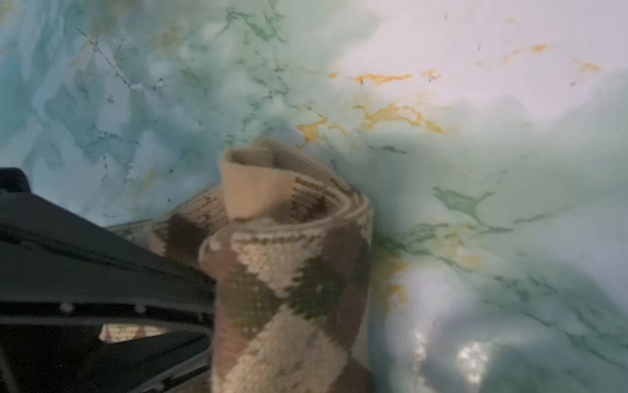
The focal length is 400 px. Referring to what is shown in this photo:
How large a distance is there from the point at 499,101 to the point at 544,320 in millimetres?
51

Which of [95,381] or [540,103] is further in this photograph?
[95,381]

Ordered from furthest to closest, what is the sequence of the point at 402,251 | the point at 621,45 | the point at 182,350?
1. the point at 182,350
2. the point at 402,251
3. the point at 621,45

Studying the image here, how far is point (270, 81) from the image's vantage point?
0.144m

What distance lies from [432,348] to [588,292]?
0.140 ft

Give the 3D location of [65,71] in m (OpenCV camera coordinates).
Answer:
(-0.129, -0.063, 0.248)

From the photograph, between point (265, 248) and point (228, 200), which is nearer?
point (265, 248)

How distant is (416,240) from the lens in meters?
0.107

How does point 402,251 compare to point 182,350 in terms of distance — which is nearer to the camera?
point 402,251

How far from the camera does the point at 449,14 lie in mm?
99

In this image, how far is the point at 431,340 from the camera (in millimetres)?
105

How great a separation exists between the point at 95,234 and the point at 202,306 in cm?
3.8

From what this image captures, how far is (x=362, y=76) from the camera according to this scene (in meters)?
0.118

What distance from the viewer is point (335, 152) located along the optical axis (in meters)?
0.126

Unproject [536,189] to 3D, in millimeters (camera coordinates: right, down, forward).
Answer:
(53, -2, 86)

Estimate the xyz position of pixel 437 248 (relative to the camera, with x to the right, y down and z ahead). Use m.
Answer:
(0.034, 0.013, 0.103)

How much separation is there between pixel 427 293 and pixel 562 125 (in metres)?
0.053

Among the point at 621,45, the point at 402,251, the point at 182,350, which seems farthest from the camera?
the point at 182,350

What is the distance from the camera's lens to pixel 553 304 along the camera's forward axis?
84mm

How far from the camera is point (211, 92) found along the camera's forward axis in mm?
165

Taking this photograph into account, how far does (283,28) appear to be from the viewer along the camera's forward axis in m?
0.139

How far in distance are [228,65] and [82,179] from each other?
123mm

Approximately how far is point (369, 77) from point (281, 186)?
0.039 m
